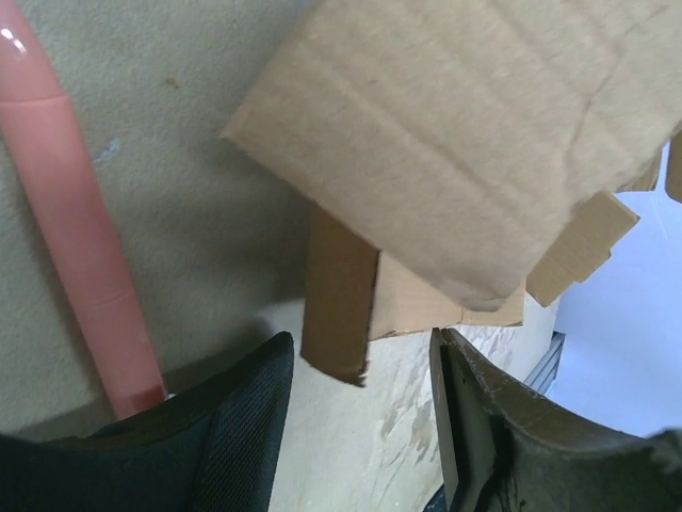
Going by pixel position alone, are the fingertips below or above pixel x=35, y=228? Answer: below
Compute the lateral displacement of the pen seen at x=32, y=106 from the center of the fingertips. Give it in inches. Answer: left: 2 inches
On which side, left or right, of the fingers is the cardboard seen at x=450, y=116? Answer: right
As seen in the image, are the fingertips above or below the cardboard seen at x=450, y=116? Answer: below
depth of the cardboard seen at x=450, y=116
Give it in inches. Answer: about 3 inches
